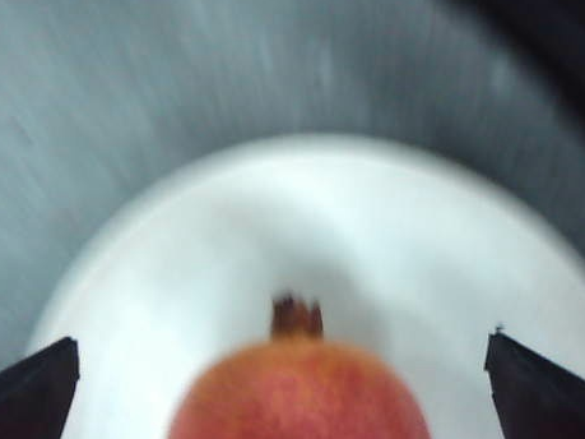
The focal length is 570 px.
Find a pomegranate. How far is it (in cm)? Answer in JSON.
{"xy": [298, 438], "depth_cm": 13.8}
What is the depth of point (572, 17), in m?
0.18
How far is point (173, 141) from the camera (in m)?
0.22
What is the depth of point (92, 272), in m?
0.20
